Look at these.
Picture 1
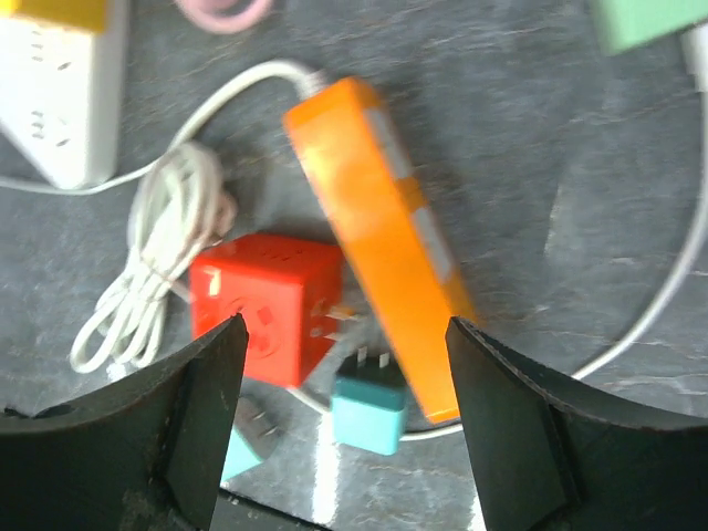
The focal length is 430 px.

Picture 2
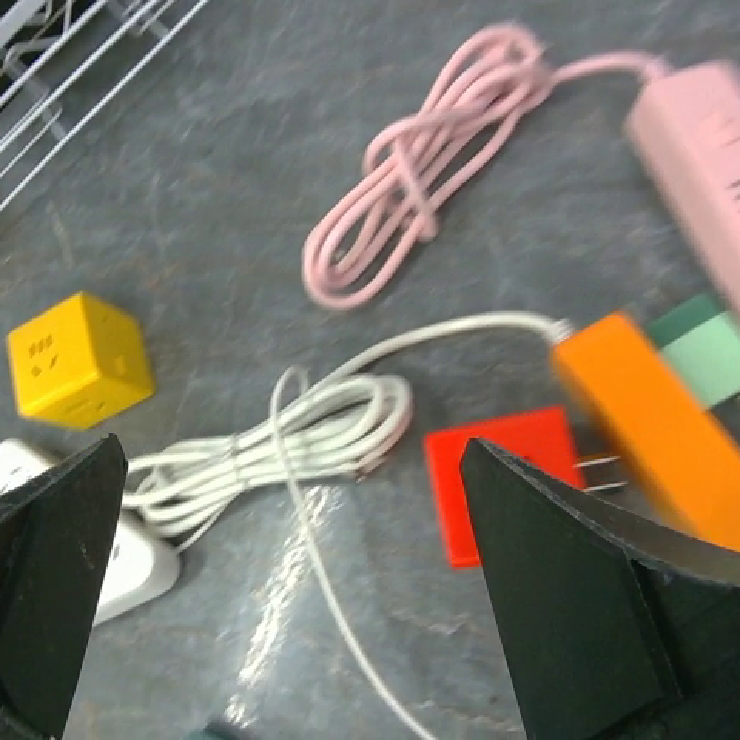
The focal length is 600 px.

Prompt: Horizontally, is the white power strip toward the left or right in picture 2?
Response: left

